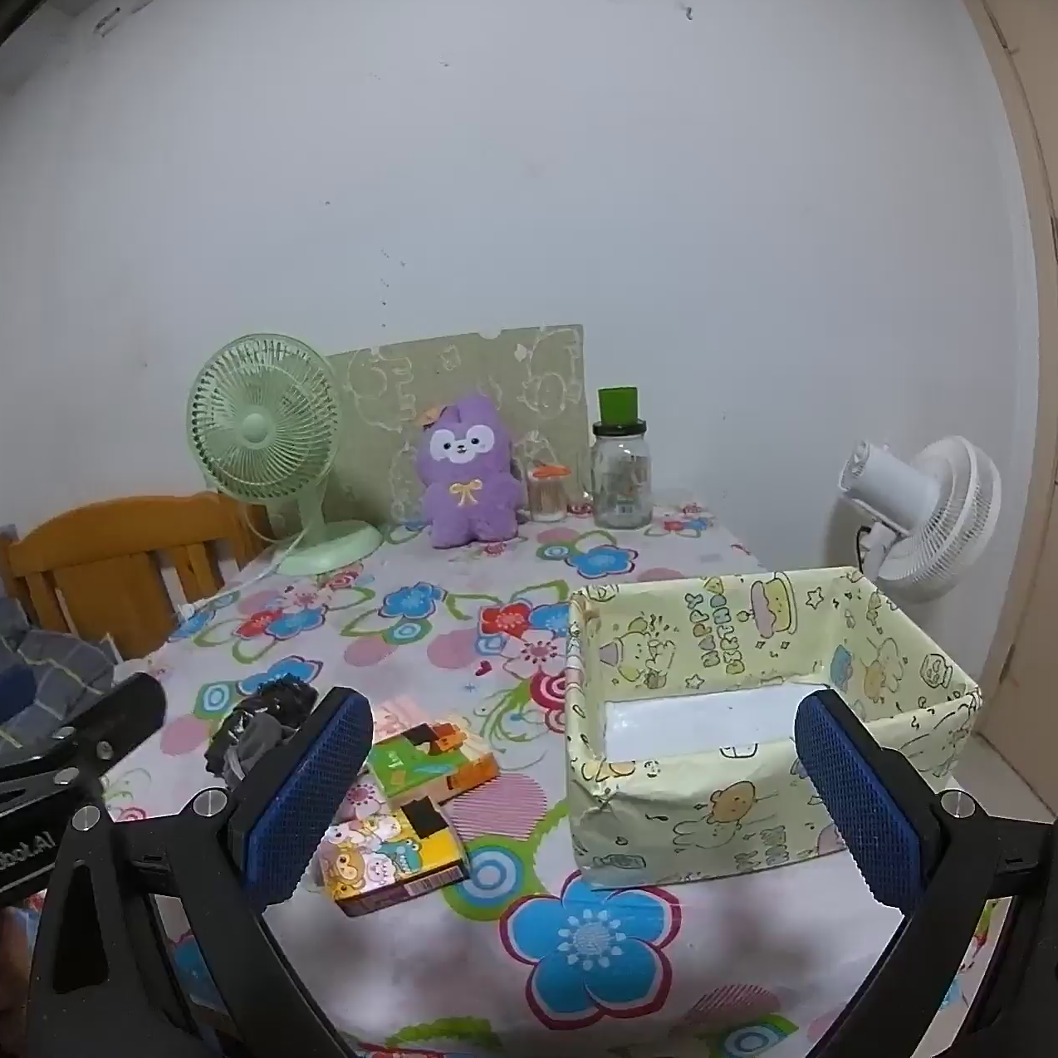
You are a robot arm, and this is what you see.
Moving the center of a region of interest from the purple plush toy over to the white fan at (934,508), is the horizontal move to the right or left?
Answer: Right.
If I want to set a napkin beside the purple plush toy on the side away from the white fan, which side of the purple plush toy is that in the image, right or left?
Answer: Left.
